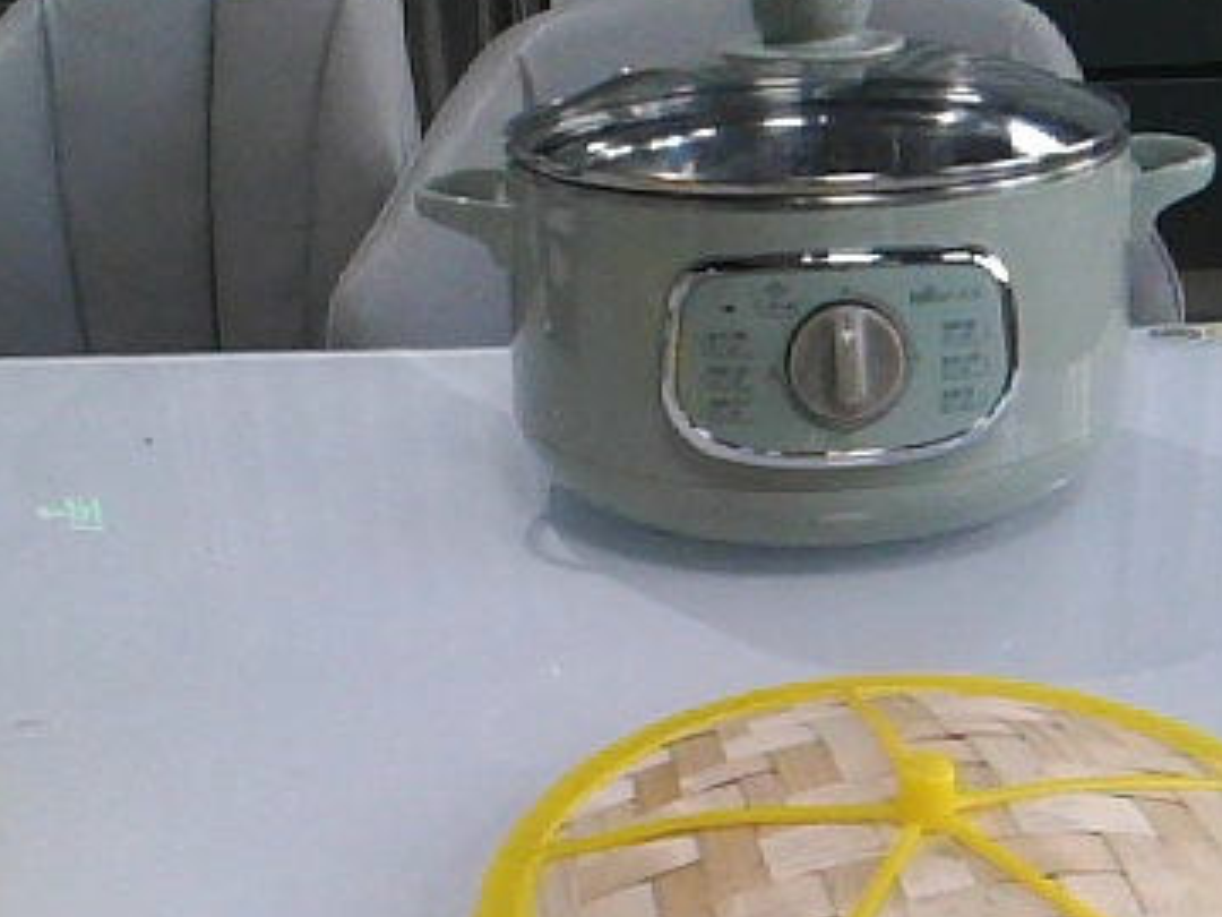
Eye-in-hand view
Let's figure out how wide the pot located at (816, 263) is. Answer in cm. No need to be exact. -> That'd be about 26 centimetres.
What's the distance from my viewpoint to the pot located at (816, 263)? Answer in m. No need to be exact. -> Roughly 0.55 metres from the viewpoint.
